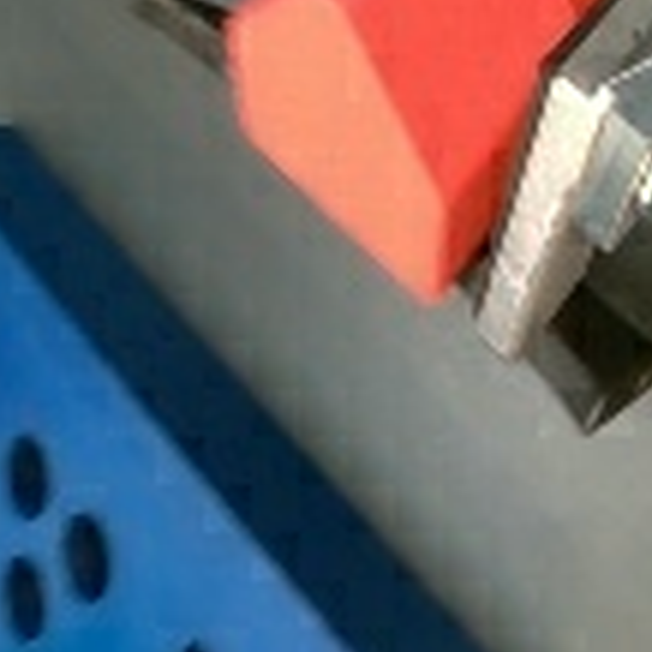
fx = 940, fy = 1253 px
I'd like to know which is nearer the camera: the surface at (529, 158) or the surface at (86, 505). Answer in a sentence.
Between the surface at (529, 158) and the surface at (86, 505), the one closer to the camera is the surface at (529, 158).
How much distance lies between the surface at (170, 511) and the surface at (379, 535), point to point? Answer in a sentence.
Between the surface at (170, 511) and the surface at (379, 535), the distance is 6.2 centimetres.
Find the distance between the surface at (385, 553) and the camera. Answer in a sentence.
The picture puts the surface at (385, 553) at a depth of 26.2 centimetres.
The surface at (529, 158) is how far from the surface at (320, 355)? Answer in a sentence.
The 3D distance between the surface at (320, 355) and the surface at (529, 158) comes to 15.8 centimetres.
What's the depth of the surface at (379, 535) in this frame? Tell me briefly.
The surface at (379, 535) is at a depth of 26.7 centimetres.
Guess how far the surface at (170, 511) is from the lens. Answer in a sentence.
Along the camera's viewing axis, the surface at (170, 511) is 23.9 centimetres out.
